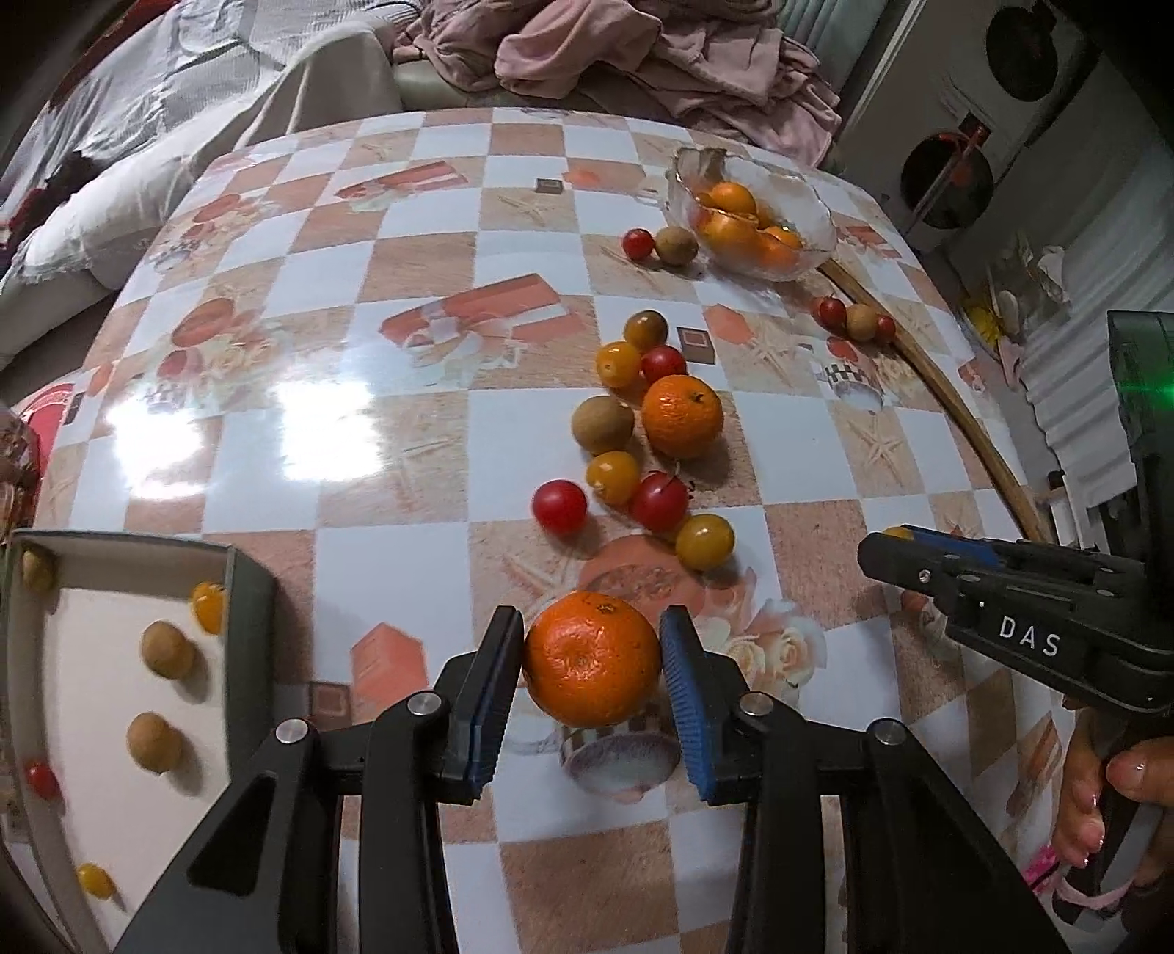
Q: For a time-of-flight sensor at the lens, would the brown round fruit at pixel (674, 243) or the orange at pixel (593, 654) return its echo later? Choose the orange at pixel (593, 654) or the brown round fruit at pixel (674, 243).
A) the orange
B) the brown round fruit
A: B
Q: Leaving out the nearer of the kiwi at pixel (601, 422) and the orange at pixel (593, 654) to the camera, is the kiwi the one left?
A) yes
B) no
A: A
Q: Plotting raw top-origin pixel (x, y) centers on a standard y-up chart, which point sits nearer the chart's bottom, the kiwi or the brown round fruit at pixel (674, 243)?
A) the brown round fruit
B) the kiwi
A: A
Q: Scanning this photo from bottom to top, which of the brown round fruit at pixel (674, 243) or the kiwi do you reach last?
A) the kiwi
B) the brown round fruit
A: B
